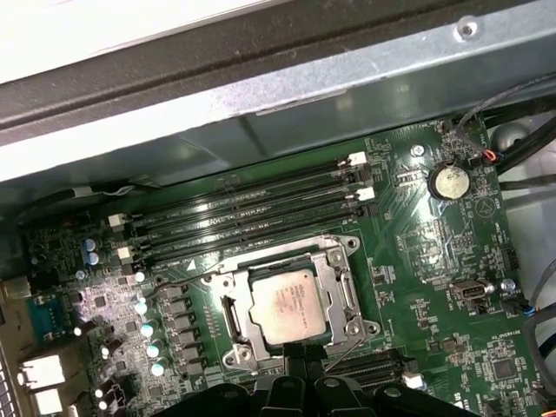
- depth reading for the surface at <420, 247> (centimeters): 21.3
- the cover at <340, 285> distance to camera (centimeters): 21.0
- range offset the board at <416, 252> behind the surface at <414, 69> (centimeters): 14.7
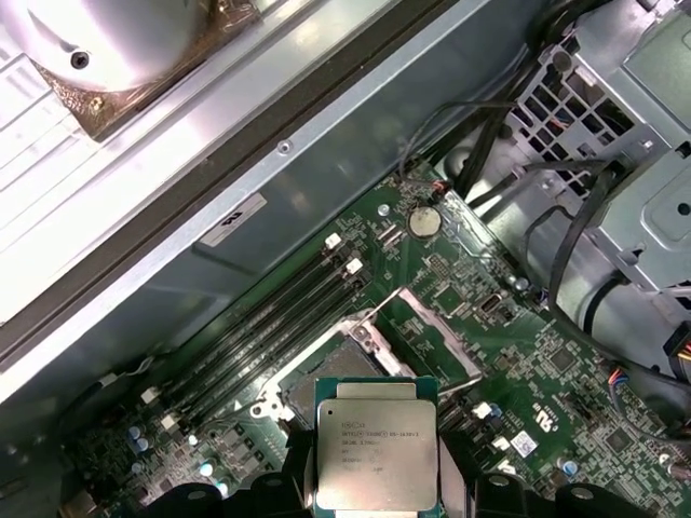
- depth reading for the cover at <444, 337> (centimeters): 27.2
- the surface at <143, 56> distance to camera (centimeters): 30.0
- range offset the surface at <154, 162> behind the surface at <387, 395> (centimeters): 16.3
